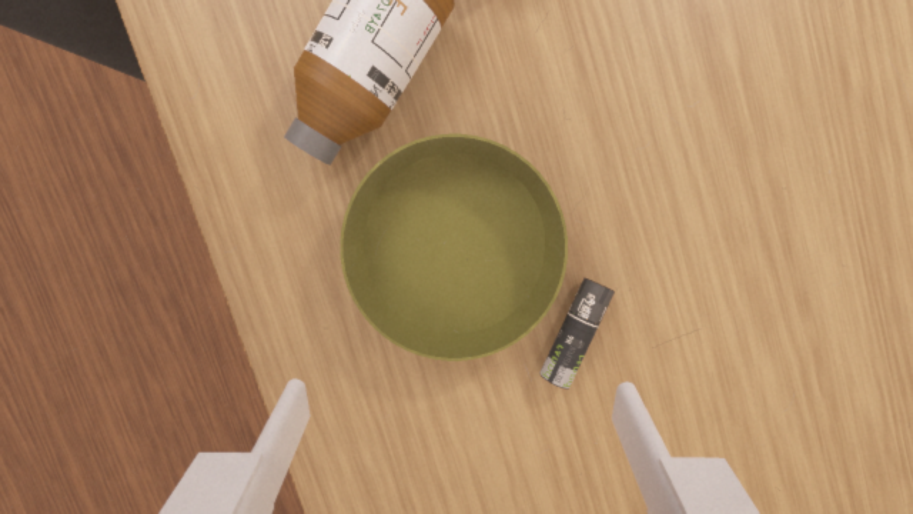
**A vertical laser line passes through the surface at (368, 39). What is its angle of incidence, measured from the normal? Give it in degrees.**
14 degrees.

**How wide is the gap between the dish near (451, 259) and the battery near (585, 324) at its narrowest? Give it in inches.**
0.8 inches.

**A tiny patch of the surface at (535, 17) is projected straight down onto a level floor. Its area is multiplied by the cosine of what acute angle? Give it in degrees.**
0 degrees.

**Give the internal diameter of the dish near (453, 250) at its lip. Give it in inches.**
5.1 inches.

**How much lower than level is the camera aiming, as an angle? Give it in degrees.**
84 degrees.

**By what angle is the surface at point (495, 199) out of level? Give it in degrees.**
0 degrees.

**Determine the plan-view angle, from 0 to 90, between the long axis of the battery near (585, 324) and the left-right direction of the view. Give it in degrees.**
67 degrees.

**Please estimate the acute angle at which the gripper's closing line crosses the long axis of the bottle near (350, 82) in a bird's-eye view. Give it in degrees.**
57 degrees.

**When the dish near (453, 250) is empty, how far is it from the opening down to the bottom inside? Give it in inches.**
1.4 inches.

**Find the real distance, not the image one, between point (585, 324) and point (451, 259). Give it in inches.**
3.7 inches.

